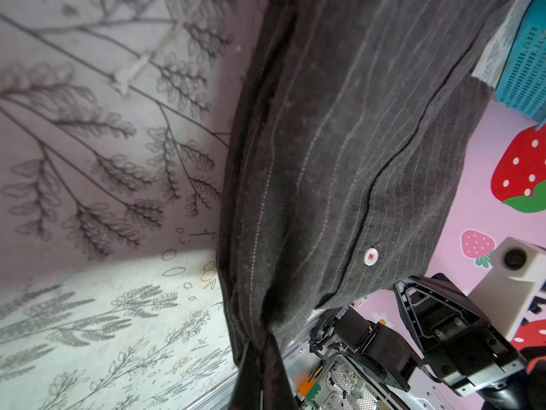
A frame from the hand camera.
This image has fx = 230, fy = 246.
How far is the surface at (459, 59) from me, looking through this camera?
[A] 0.050 meters
[B] 0.114 meters
[C] 0.075 meters
B
Please tell me the depth of the surface at (76, 261) as seen from the camera.
[A] 0.123 meters
[B] 0.069 meters
[C] 0.039 meters
[D] 0.022 meters
B
please estimate depth for the surface at (224, 55)
[A] 0.072 meters
[B] 0.025 meters
[C] 0.042 meters
[D] 0.124 meters
A
farther from camera: the surface at (204, 328) than the surface at (117, 129)?
[A] Yes
[B] No
A
How far is the surface at (204, 328) to the surface at (459, 59)?
[A] 0.194 meters
[B] 0.091 meters
[C] 0.411 meters
[D] 0.043 meters
A
The surface at (474, 38) and the surface at (72, 347): which one is nearer to the camera?
[A] the surface at (474, 38)
[B] the surface at (72, 347)
B
Give an estimate of the distance between the surface at (474, 38) and the surface at (76, 261).
[A] 0.106 meters
[B] 0.181 meters
B
